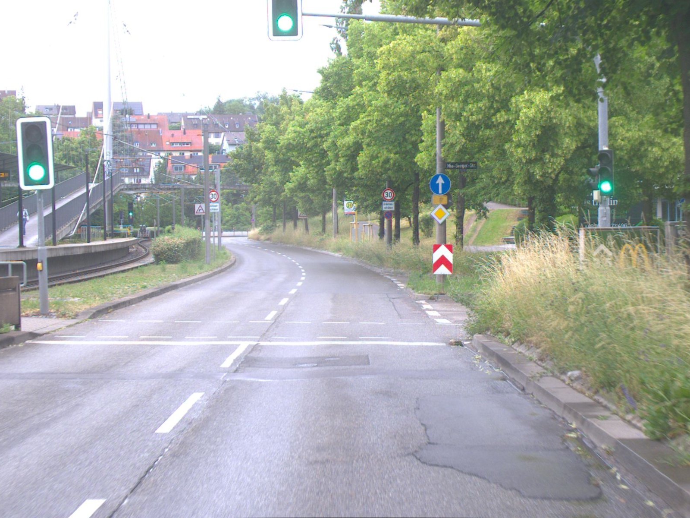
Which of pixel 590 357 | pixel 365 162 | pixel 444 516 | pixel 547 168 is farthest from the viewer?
pixel 365 162

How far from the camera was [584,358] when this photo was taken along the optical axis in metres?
14.3

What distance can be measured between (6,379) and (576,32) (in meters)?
7.41

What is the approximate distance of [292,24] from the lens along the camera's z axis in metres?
27.4

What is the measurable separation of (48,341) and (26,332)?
41 cm

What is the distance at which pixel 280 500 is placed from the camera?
8.85 m

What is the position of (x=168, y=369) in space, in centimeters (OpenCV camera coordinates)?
(-218, 135, 1824)

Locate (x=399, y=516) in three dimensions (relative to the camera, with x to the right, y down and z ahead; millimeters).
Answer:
(315, 1459, 8443)

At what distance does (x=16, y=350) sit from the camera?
20.4 meters

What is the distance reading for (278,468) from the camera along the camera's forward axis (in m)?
10.4

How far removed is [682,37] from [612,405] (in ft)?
15.5

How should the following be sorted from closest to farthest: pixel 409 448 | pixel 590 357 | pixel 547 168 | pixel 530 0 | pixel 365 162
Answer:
pixel 409 448, pixel 590 357, pixel 530 0, pixel 547 168, pixel 365 162

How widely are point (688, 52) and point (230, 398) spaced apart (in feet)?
18.6

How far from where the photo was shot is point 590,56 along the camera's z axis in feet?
53.5

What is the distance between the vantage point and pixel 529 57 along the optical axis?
16.9m

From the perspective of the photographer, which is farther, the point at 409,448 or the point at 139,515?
the point at 409,448

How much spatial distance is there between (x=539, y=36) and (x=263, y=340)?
8.55 metres

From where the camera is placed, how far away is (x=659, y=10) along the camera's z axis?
1444 centimetres

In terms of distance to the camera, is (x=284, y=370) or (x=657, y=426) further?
(x=284, y=370)

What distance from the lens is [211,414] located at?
528 inches

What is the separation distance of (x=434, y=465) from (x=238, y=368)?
816 cm

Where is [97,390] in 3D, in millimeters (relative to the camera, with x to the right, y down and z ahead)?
(-2599, 1369, 15522)
